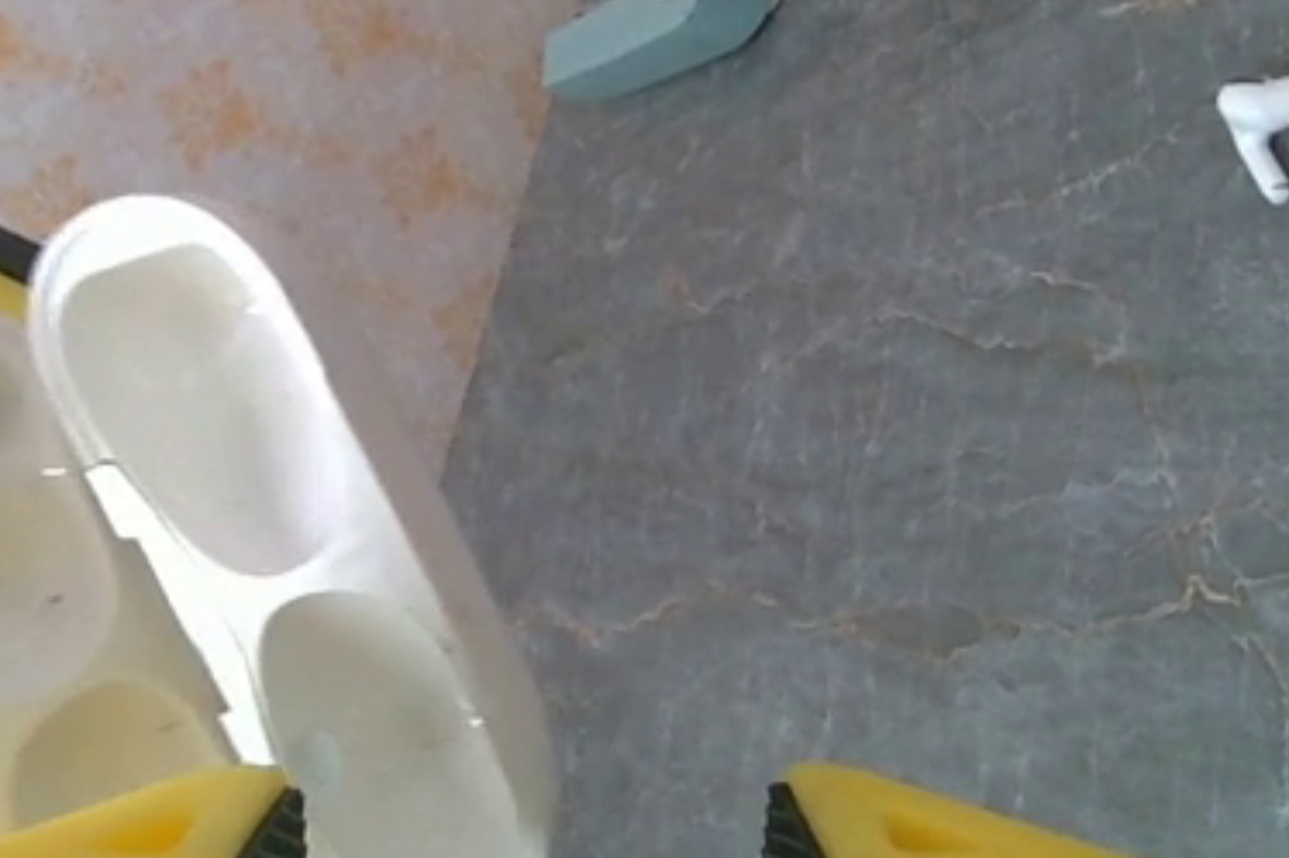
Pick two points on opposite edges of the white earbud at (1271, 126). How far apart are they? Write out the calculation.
Real size ≈ 2.9 cm
Opposite edges: (1271, 80), (1271, 201)
Apparent size = 201 − 80 = 121 px
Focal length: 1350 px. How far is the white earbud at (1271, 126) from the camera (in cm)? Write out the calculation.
Distance = focal length × real size / apparent size = 1350 × 2.9 / 121 = 32.4 cm
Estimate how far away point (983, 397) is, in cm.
39.7
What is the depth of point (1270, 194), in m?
0.322
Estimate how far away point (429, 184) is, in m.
0.776
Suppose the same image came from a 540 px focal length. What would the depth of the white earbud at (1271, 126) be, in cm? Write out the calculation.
Distance = focal length × real size / apparent size = 540 × 2.9 / 121 = 12.9 cm
